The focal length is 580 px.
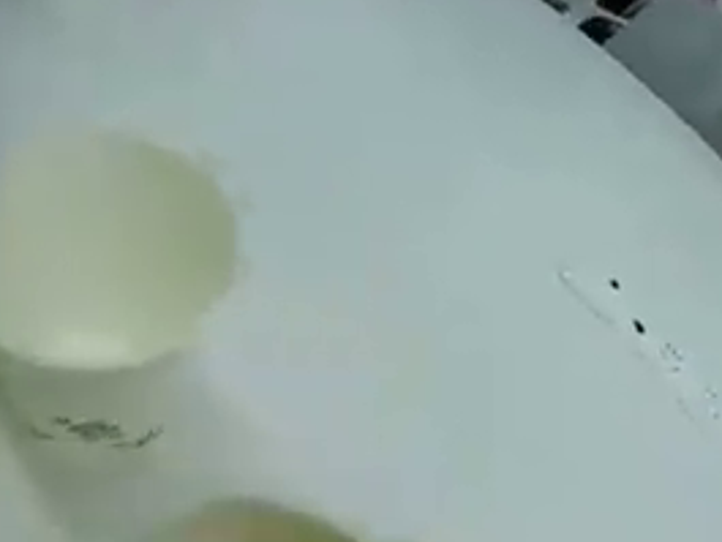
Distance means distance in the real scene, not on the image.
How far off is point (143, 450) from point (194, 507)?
0.026 metres

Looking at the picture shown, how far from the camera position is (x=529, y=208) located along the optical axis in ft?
1.226

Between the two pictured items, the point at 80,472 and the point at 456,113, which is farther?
the point at 456,113

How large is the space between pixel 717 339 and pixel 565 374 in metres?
0.196

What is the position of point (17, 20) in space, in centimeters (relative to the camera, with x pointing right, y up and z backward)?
(-22.9, 16.8, -30.1)

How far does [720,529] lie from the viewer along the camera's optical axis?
9.72 inches

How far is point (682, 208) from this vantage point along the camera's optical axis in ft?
1.710

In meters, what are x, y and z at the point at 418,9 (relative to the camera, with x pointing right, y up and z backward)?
(0.050, 0.277, -0.558)

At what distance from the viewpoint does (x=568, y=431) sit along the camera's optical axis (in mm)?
253

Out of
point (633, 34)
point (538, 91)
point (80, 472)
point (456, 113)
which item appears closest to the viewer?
point (80, 472)

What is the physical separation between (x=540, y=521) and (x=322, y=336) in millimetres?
120

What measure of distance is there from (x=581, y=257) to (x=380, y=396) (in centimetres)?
20.3

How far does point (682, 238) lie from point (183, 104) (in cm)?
43.0

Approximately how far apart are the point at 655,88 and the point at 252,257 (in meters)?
0.810

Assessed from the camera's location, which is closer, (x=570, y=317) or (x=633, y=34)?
(x=570, y=317)

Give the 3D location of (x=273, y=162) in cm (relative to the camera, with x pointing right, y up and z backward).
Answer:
(-4.7, 5.8, -29.7)

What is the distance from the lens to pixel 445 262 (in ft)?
0.978

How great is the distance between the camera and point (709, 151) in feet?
2.488

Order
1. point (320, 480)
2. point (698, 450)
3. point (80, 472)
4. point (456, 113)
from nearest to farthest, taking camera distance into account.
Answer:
1. point (80, 472)
2. point (320, 480)
3. point (698, 450)
4. point (456, 113)

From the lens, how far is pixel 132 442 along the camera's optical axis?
0.548ft

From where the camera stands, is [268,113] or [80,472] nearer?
[80,472]

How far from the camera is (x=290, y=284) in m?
0.247

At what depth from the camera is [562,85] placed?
1.943 ft
